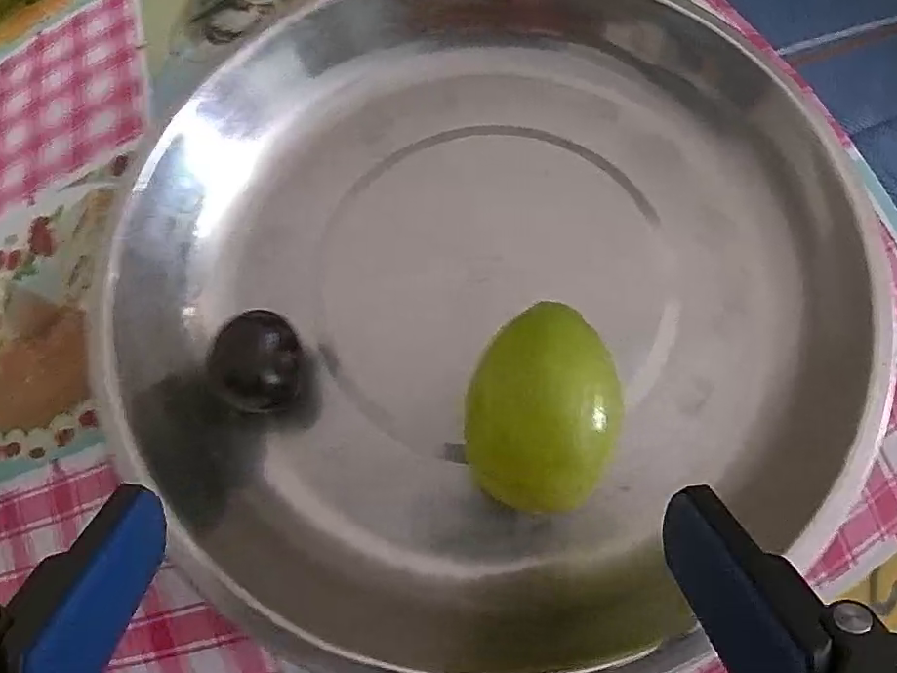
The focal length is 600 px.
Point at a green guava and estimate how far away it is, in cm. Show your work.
Position in the image: (546, 408)
Opposite edges: (517, 510), (571, 307)
Size in the image = √((571 - 517)² + (510 - 307)²) = 210 px
Real size ≈ 4.9 cm
Depth = focal length × real size / size in the image = 600 × 4.9 / 210 = 14.0 cm
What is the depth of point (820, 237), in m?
0.148
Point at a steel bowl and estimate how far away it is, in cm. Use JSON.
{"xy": [609, 40], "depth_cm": 19.0}
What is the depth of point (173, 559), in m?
0.129
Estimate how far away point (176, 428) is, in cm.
15.6
